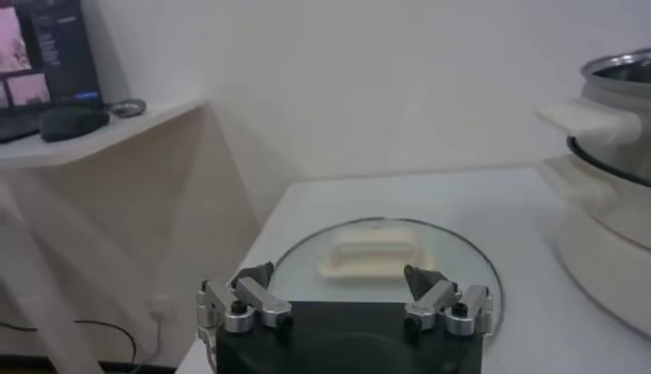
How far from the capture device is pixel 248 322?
146 millimetres

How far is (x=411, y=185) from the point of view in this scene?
2.085 ft

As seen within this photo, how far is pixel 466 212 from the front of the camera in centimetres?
52.4

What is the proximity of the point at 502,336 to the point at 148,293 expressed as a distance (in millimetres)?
1043

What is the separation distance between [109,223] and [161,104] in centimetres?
45.8

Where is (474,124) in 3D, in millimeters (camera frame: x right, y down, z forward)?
(278, -122, 629)

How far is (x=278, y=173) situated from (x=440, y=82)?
385 mm

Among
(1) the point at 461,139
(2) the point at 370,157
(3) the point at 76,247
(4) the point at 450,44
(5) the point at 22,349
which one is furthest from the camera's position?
(5) the point at 22,349

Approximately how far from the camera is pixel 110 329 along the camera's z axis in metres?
1.177

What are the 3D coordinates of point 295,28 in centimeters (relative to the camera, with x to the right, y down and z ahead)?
(-5.9, -29.7, 61.8)

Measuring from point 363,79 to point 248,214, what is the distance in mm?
423

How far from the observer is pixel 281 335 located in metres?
0.141

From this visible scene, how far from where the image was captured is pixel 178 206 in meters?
0.860

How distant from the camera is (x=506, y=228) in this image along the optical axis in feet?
1.555

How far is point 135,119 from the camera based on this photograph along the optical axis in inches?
22.30

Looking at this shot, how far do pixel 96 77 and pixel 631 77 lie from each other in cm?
89.3

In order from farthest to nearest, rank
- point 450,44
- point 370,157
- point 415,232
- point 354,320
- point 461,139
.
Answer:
point 370,157 → point 461,139 → point 450,44 → point 415,232 → point 354,320

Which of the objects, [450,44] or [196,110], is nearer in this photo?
[450,44]

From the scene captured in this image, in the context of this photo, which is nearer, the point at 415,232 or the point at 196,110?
the point at 415,232

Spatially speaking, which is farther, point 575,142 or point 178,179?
point 178,179

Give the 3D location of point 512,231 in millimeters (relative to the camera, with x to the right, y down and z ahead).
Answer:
(258, 59, 464)

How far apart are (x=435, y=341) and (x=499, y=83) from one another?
581mm

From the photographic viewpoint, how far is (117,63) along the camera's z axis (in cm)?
71.6
